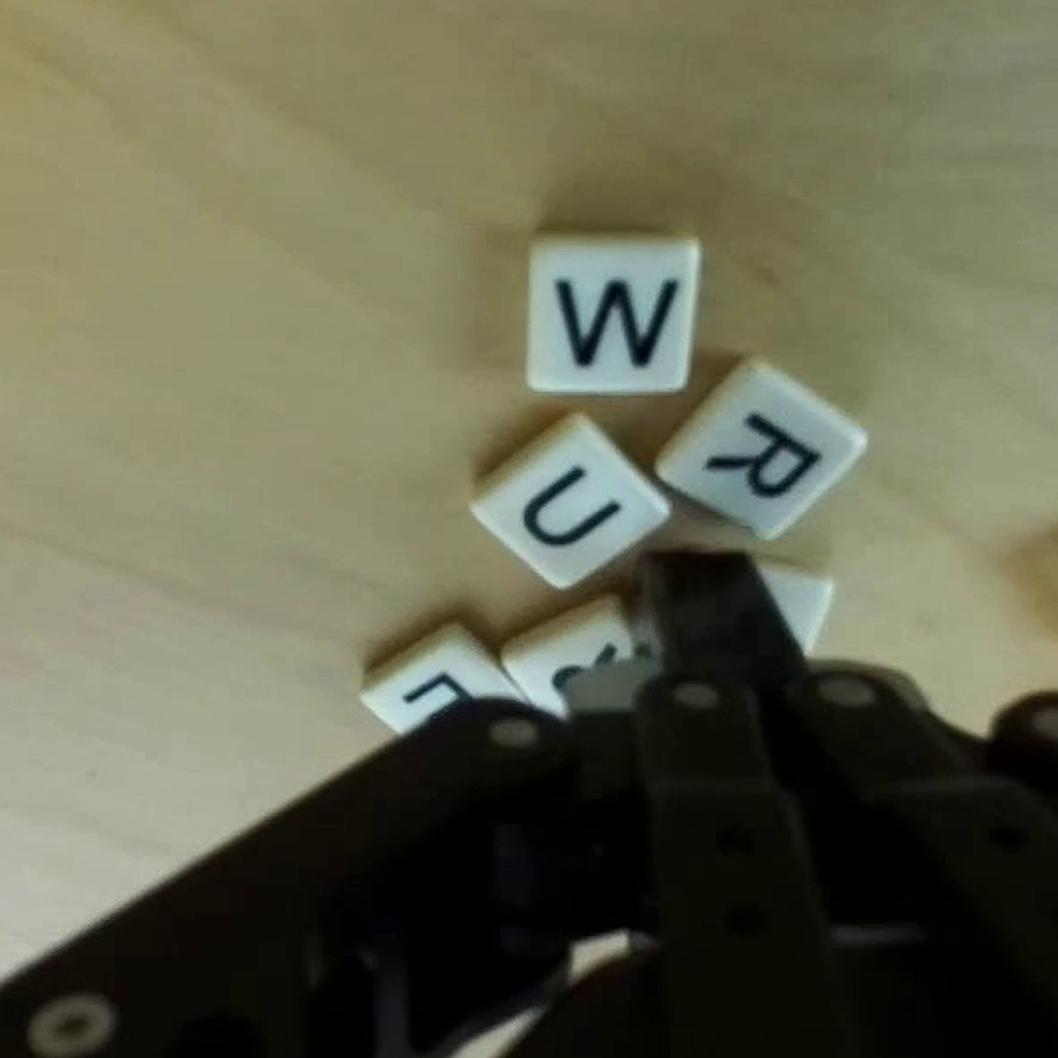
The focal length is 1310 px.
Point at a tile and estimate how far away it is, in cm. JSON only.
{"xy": [613, 283], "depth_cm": 14.5}
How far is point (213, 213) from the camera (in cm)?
14.6
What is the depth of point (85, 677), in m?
0.186
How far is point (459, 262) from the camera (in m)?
0.149
